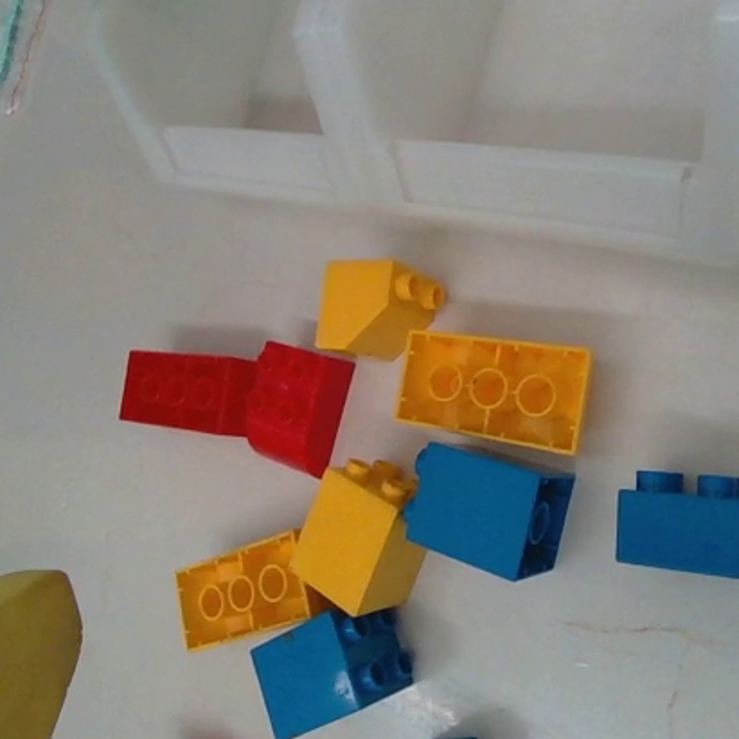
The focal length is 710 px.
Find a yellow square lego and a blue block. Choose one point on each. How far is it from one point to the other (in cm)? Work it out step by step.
Yellow square lego: pixel (355, 554), depth ~ 22.8 cm
Blue block: pixel (489, 513), depth ~ 20.6 cm
Offset across the image ~ 4.5 cm
Depth offset = 22.8 - 20.6 = 2.2 cm
Straight-line distance = sqrt(offset across the image**2 + depth offset**2) = sqrt(4.5**2 + 2.2**2) = 5.0 cm
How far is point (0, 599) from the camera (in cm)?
8.1
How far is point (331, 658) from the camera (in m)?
0.227
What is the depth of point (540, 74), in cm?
25.2
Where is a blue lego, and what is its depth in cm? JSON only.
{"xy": [702, 534], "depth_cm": 17.6}
